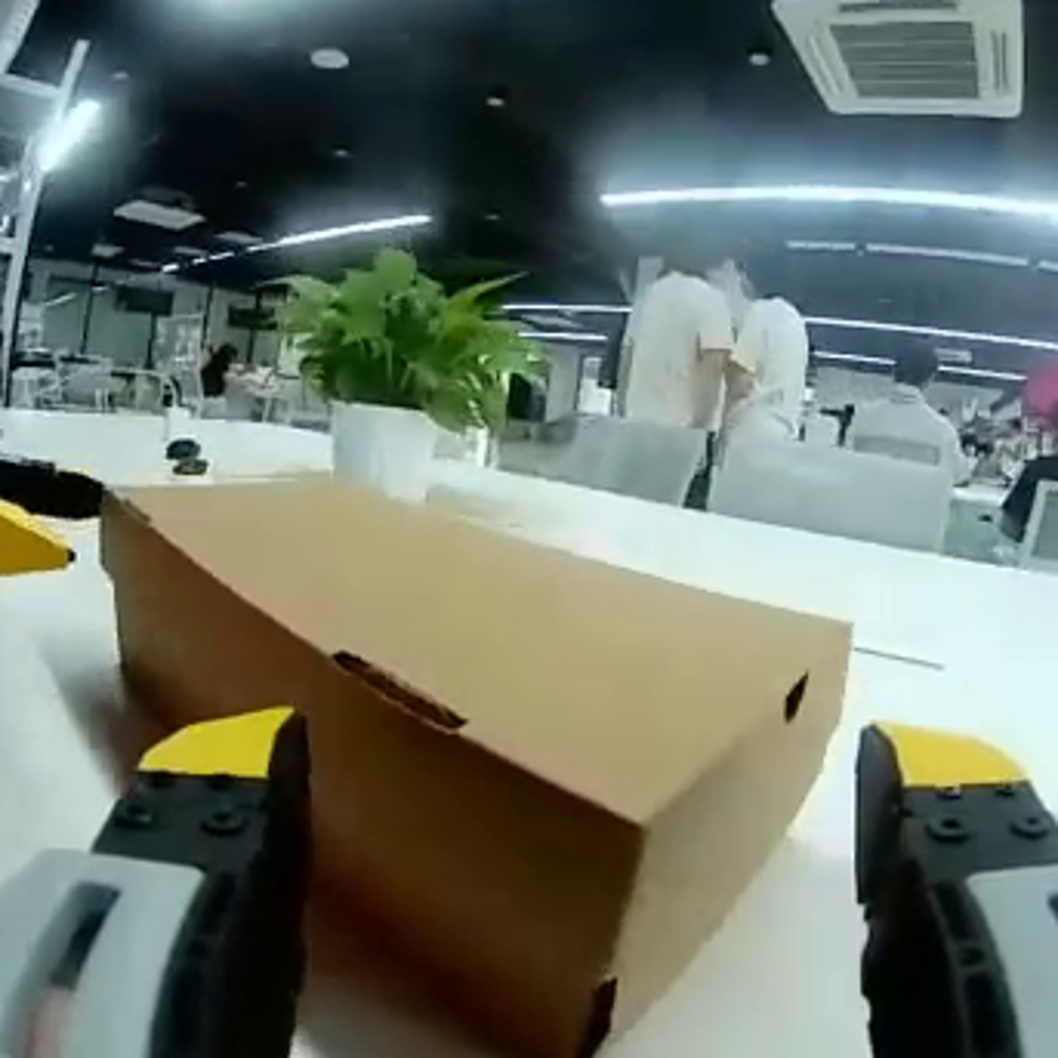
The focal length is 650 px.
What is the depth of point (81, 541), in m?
0.43
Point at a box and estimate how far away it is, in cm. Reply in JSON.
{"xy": [566, 751], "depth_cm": 11.2}
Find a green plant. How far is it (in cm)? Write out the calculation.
Position in the image: (402, 343)
Edge pixels: (394, 404), (425, 275)
Apparent size = √((425 - 394)² + (404 - 275)²) = 133 px
Real size ≈ 17.3 cm
Depth = focal length × real size / apparent size = 650 × 17.3 / 133 = 84.5 cm
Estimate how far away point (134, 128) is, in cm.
322.2
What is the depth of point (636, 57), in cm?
261.1
